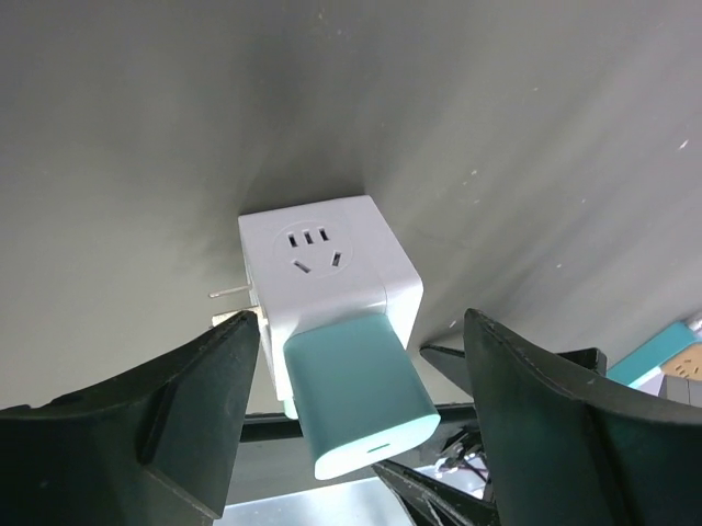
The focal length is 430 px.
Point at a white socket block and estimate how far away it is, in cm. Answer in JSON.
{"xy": [327, 262], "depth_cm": 15.7}
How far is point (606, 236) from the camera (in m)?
0.314
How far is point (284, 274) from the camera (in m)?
0.151
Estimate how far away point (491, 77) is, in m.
0.175
